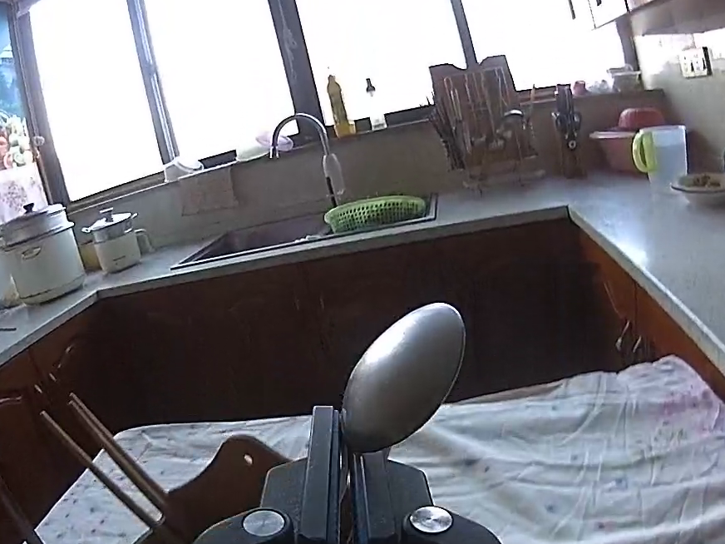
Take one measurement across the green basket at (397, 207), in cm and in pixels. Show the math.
True size ~ 29.0 cm
Edges: (325, 222), (426, 202)
Apparent size = sqrt((426 - 325)**2 + (222 - 202)**2) = 103 px
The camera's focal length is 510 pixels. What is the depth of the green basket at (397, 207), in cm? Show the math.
Depth = focal length * true size / apparent size = 510 * 29.0 / 103 = 143.6 cm
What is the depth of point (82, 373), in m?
1.399
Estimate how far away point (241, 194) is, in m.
1.882
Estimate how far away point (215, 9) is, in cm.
187.2
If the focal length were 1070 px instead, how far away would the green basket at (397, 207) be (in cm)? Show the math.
Depth = focal length * true size / apparent size = 1070 * 29.0 / 103 = 301.3 cm
